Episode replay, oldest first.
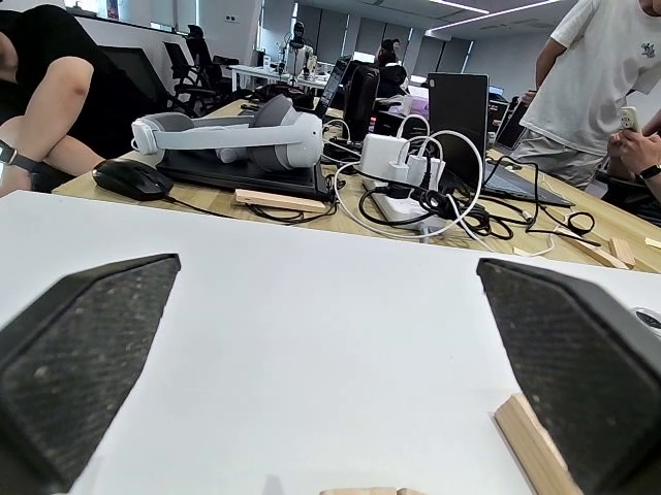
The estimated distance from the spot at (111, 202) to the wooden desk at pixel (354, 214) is 33.2 cm.
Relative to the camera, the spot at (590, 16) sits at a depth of 114.7 cm.
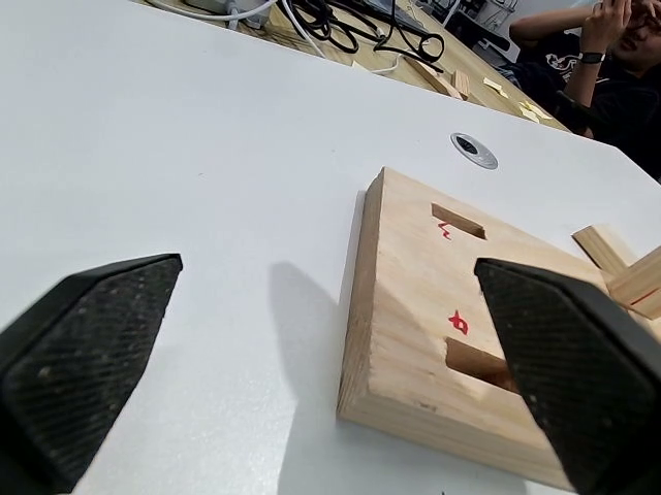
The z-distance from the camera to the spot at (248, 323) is 13.1 cm.
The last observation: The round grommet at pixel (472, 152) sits 35.5 cm from the camera.
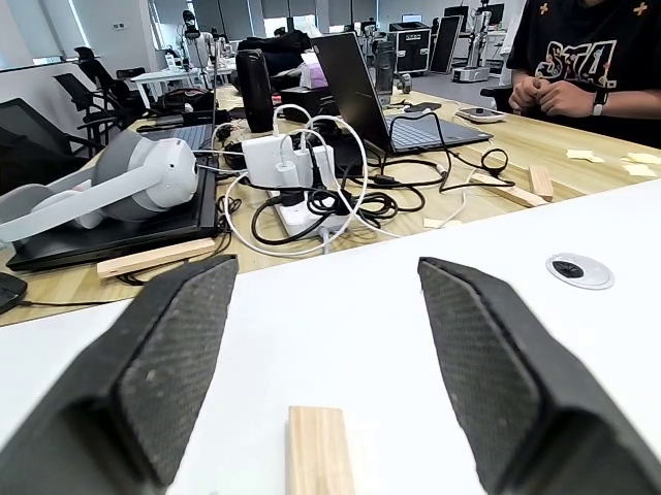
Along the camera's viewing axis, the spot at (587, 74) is 78.6 cm out.
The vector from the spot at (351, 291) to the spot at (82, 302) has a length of 28.2 cm.
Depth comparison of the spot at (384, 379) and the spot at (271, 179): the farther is the spot at (271, 179).
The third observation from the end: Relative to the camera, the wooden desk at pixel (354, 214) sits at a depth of 50.5 cm.
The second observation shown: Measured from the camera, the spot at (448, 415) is 11.1 cm away.
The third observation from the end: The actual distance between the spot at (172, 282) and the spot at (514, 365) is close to 9.5 cm.
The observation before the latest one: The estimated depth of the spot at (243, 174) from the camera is 18.6 cm.
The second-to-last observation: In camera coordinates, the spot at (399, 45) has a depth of 55.3 cm.
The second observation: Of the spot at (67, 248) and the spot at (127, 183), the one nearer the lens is the spot at (67, 248).
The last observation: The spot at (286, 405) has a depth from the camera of 21.2 cm.
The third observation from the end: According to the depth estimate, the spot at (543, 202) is 75.4 cm from the camera.
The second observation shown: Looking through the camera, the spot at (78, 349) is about 5.9 cm away.
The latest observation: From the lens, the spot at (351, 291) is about 29.1 cm away.
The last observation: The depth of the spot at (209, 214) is 41.4 cm.
